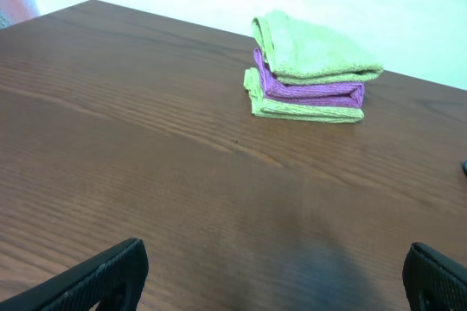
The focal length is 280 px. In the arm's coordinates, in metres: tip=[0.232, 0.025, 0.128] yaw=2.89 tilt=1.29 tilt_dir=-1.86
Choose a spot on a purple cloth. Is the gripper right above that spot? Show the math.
Purple cloth: at (342, 94)
Spot straight below the gripper: below the image
Error right in the image: about 0.105 m
Error up in the image: about 0.286 m
Image right, in the arm's axes = (cos(yaw), sin(yaw)) = (cos(2.89), sin(2.89)) = (-0.969, 0.249)
Image up, in the arm's axes = (-sin(yaw), cos(yaw)) = (-0.249, -0.969)
Move = error right * image right + error up * image up = 0.105 * (-0.969, 0.249) + 0.286 * (-0.249, -0.969) = (-0.173, -0.251) m
Target = tip + move = (0.232, 0.025) + (-0.173, -0.251) = (0.059, -0.226) m
Length of the move = sqrt((-0.173)^2 + (-0.251)^2) = 0.305 m
Lined up (within 0.02 m)? 0.305 >= 0.02, so no
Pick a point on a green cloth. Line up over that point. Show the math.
Green cloth: at (312, 56)
Spot straight below the gripper: below the image
Error right in the image: about 0.055 m
Error up in the image: about 0.296 m
Image right, in the arm's axes = (cos(yaw), sin(yaw)) = (cos(2.89), sin(2.89)) = (-0.969, 0.249)
Image up, in the arm's axes = (-sin(yaw), cos(yaw)) = (-0.249, -0.969)
Move = error right * image right + error up * image up = 0.055 * (-0.969, 0.249) + 0.296 * (-0.249, -0.969) = (-0.127, -0.273) m
Target = tip + move = (0.232, 0.025) + (-0.127, -0.273) = (0.105, -0.248) m
Length of the move = sqrt((-0.127)^2 + (-0.273)^2) = 0.301 m
Lined up already (within 0.02 m)? 0.301 >= 0.02, so no
